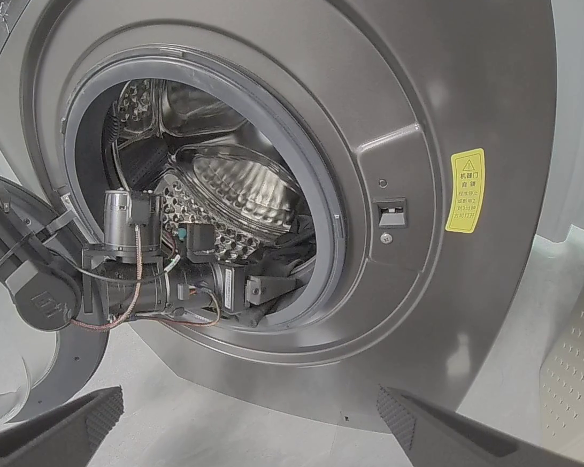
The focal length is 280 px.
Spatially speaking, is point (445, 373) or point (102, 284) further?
point (445, 373)

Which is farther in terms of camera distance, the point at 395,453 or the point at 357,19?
the point at 395,453

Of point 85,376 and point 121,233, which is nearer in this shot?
point 121,233

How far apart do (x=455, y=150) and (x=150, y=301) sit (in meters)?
0.262

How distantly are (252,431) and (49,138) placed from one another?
616mm

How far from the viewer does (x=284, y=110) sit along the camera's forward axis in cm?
16.3

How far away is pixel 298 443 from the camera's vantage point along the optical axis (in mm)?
454

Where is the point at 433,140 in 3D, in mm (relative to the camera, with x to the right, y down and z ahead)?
(80, -52, 147)

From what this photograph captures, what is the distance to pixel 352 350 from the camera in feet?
0.957

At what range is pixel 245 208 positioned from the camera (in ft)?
1.943

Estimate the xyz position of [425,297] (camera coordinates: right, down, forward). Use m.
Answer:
(0.110, 0.050, 0.215)

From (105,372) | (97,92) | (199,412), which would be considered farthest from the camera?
(105,372)

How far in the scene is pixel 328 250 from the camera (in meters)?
0.219

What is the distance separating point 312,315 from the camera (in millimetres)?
280

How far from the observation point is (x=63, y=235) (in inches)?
11.79

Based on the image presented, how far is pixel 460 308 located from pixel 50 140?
1.484ft

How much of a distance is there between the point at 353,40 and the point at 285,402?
53.1 centimetres

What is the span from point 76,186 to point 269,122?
26.2 centimetres

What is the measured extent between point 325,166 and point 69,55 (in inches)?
9.38

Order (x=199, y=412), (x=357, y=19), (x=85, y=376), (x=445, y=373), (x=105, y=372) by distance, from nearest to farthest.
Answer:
1. (x=357, y=19)
2. (x=445, y=373)
3. (x=85, y=376)
4. (x=199, y=412)
5. (x=105, y=372)

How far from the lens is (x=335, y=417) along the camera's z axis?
441 mm

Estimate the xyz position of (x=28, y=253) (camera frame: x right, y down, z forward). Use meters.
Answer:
(-0.225, 0.014, 0.173)

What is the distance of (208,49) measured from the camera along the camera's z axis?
5.98 inches
